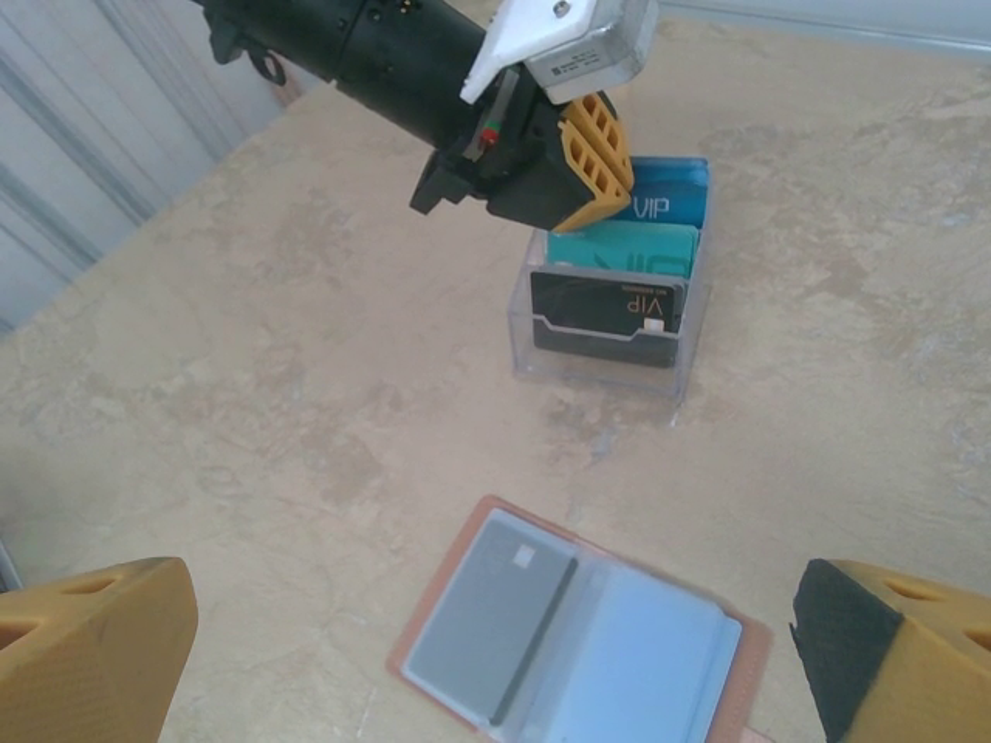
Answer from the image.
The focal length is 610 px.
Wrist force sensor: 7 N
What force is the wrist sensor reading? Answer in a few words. 7 N
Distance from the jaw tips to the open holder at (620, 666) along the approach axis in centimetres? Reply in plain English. Roughly 12 cm ahead of the tips.
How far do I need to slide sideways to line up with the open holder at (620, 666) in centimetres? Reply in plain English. Should be 6 cm to the right.
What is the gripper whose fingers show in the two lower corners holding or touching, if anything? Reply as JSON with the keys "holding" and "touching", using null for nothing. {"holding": null, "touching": null}
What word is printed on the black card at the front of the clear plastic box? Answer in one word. VIP
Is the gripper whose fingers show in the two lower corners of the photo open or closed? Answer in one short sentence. The gripper is open.
